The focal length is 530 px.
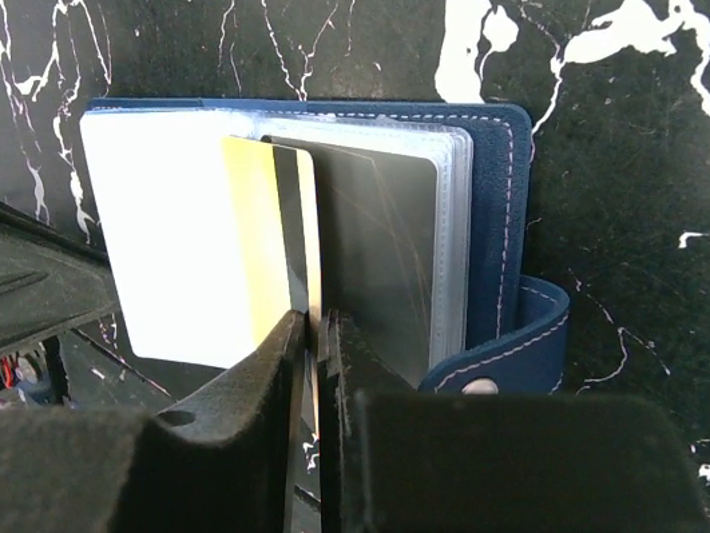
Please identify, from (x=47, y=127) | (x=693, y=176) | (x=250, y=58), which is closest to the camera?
(x=693, y=176)

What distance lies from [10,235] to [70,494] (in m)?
0.189

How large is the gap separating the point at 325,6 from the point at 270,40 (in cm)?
2.1

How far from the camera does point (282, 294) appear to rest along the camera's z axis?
0.532ft

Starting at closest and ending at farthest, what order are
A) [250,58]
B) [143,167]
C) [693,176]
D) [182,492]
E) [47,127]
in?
[182,492], [693,176], [250,58], [143,167], [47,127]

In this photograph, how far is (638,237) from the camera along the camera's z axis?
11.3cm

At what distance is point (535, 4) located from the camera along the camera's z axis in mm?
106

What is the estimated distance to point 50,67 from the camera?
204mm

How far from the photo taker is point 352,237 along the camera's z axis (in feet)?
0.469

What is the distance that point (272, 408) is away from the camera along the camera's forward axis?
87 millimetres

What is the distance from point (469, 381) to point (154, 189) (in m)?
0.121

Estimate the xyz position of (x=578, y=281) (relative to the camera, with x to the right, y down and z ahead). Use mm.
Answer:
(52, 3, 124)

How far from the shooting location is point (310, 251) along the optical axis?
0.147m

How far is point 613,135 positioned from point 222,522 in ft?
0.330

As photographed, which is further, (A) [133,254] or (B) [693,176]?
(A) [133,254]

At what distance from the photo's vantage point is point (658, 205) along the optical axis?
0.356 feet

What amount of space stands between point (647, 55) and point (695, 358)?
6.5cm

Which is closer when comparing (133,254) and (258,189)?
(258,189)

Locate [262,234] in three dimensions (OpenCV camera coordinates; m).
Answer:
(-0.028, -0.010, 0.159)

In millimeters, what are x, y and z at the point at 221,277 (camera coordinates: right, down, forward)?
(-45, 4, 177)

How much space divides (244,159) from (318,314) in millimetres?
50

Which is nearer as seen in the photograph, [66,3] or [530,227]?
[530,227]

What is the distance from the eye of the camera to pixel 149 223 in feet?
0.581
